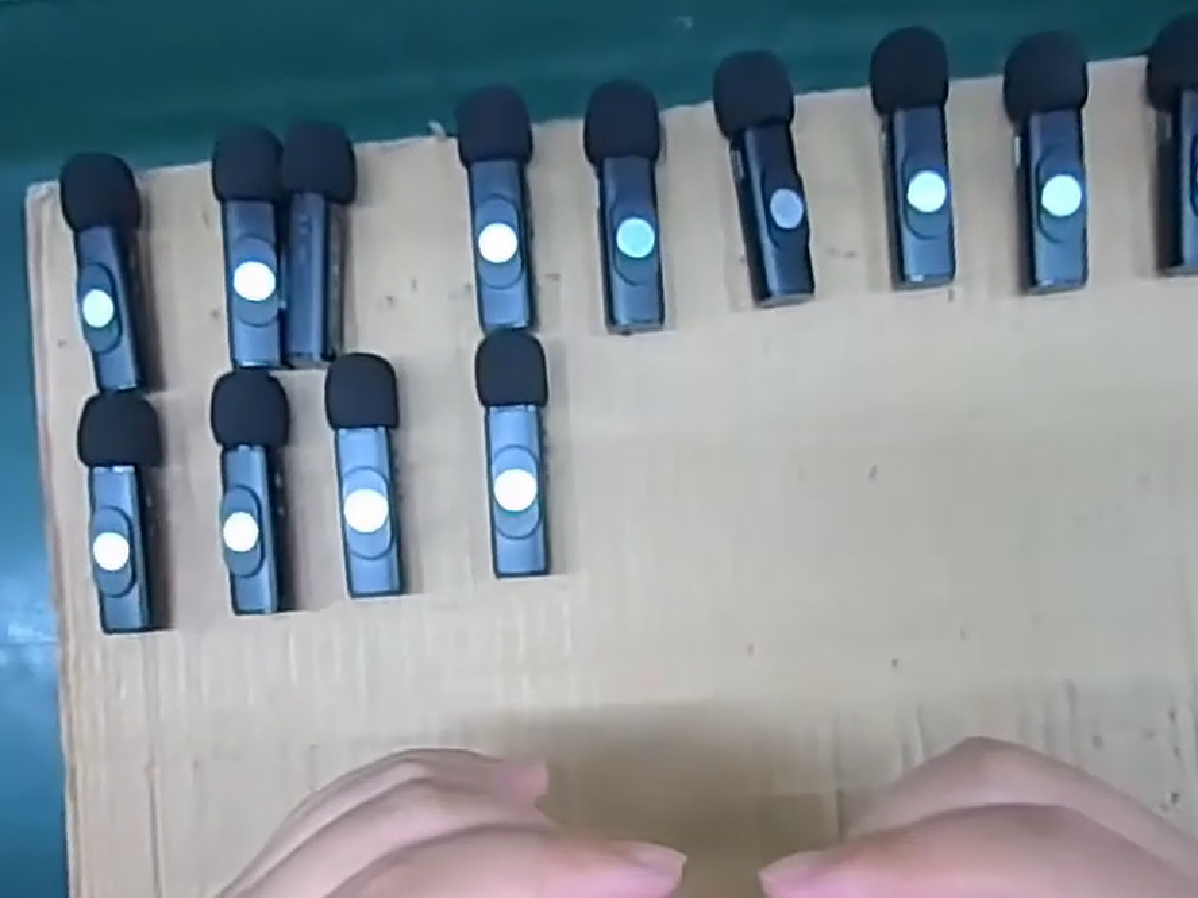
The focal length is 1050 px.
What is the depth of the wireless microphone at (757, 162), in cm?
28.0
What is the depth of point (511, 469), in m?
0.273
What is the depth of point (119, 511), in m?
0.280
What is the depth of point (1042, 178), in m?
0.268
